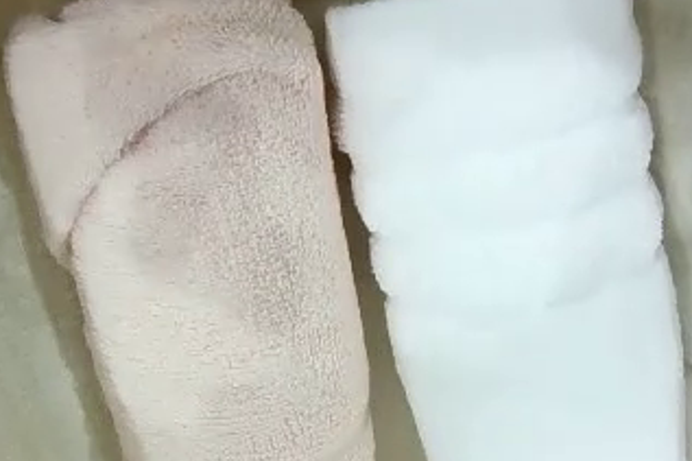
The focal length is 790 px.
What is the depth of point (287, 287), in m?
0.182
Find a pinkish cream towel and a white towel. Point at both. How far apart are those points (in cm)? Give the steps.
Pinkish cream towel: pixel (212, 300), depth ≈ 17.9 cm
White towel: pixel (518, 256), depth ≈ 16.9 cm
Offset across the image ≈ 6.8 cm
Depth offset = 17.9 - 16.9 = 1.0 cm
Straight-line distance = sqrt(offset across the image^2 + depth offset^2) = sqrt(6.8^2 + 1.0^2) = 6.9 cm
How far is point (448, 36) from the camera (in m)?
0.145
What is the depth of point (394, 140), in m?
0.161
